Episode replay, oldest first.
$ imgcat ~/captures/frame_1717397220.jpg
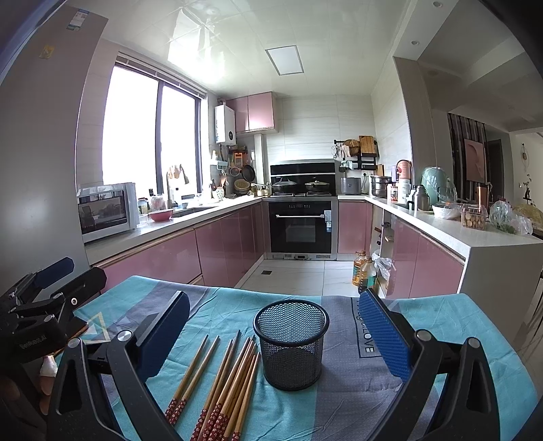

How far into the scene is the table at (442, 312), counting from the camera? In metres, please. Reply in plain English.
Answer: Relative to the camera, the table at (442, 312) sits at a depth of 0.3 m.
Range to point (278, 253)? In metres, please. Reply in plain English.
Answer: Looking through the camera, point (278, 253) is about 2.6 m away.
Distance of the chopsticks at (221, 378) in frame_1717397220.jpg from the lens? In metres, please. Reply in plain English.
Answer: The camera's distance to the chopsticks at (221, 378) in frame_1717397220.jpg comes out to 0.2 m.
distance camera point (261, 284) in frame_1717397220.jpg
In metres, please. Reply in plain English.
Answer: Point (261, 284) in frame_1717397220.jpg has a depth from the camera of 2.0 m.
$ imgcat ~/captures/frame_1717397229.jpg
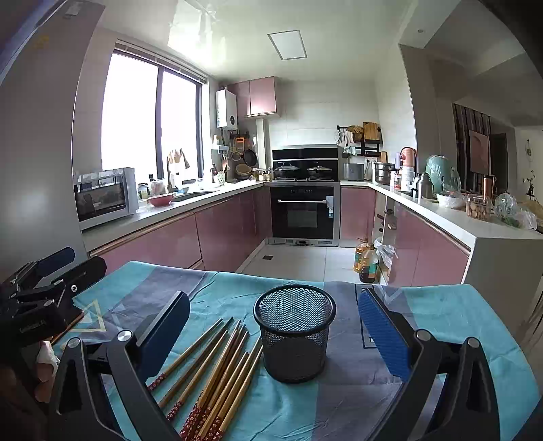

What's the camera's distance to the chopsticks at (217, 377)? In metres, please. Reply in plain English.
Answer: The distance between the lens and the chopsticks at (217, 377) is 0.2 m.
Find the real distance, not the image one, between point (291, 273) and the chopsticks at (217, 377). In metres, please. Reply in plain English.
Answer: From point (291, 273) to the chopsticks at (217, 377) it is 1.7 m.
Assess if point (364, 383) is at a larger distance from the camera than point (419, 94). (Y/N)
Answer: N
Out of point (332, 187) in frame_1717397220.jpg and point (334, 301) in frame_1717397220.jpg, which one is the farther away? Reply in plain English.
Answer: Of point (332, 187) in frame_1717397220.jpg and point (334, 301) in frame_1717397220.jpg, the more distant from the viewpoint is point (332, 187) in frame_1717397220.jpg.
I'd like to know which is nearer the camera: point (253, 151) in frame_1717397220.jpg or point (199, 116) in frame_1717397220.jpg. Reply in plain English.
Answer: Of point (253, 151) in frame_1717397220.jpg and point (199, 116) in frame_1717397220.jpg, the camera is closer to point (199, 116) in frame_1717397220.jpg.
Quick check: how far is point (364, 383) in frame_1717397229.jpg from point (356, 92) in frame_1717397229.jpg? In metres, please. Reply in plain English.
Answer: As the crow flies, point (364, 383) in frame_1717397229.jpg to point (356, 92) in frame_1717397229.jpg is 3.0 m.
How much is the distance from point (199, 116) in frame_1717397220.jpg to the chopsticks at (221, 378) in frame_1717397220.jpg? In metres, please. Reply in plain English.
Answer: The real-world distance between point (199, 116) in frame_1717397220.jpg and the chopsticks at (221, 378) in frame_1717397220.jpg is approximately 2.7 m.
